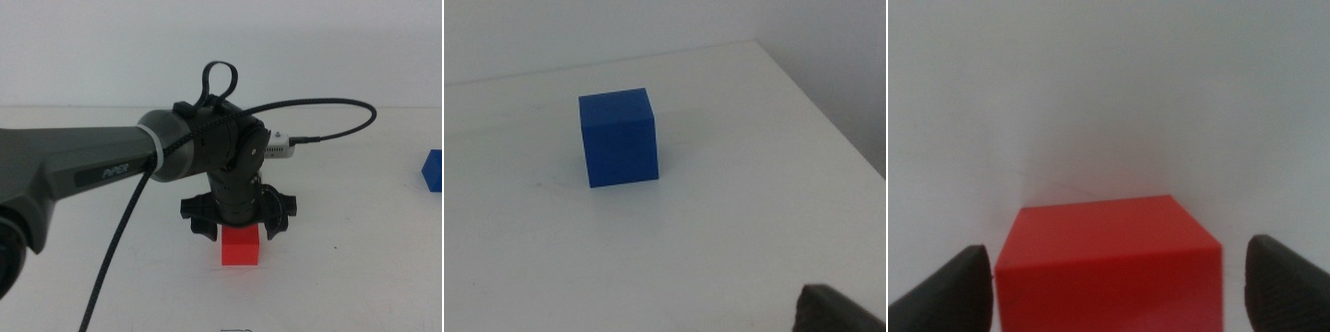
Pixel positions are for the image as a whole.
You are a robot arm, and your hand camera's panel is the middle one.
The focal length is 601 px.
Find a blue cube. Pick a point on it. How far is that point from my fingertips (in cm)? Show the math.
Where the fingertips would meet: pixel (615, 322), depth ≈ 11.9 cm
Blue cube: pixel (618, 137), depth ≈ 41.4 cm
Forward = object depth - fingertip depth = 41.4 - 11.9 = 29.5 cm
Right of the fingertips ≈ 1.9 cm
Down from the fingertips ≈ -4.8 cm
Straight-line distance = sqrt(forward^2 + right^2 + down^2) = sqrt(29.5^2 + 1.9^2 + (-4.8)^2) = 29.9 cm
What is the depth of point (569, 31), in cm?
62.1
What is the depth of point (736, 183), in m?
0.422
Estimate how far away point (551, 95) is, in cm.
59.0
